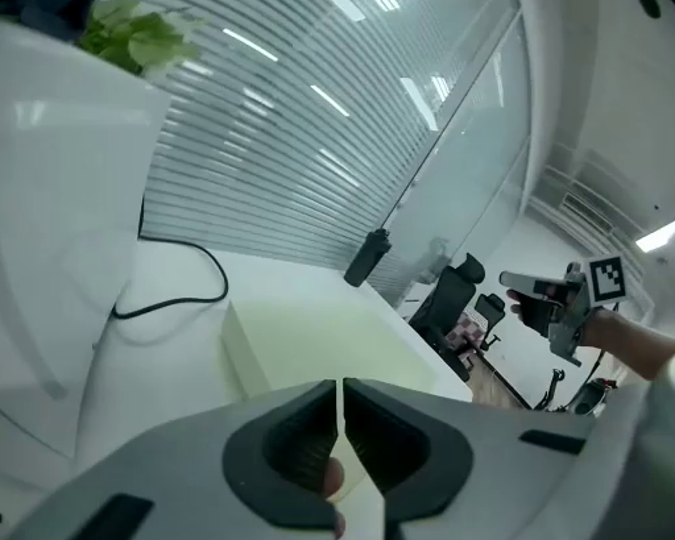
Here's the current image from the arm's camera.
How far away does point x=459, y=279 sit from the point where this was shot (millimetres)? 1434
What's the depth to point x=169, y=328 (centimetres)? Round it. 21
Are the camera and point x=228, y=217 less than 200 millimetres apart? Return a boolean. False
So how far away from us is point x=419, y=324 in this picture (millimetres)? 1434
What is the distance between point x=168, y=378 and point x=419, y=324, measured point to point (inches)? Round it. 61
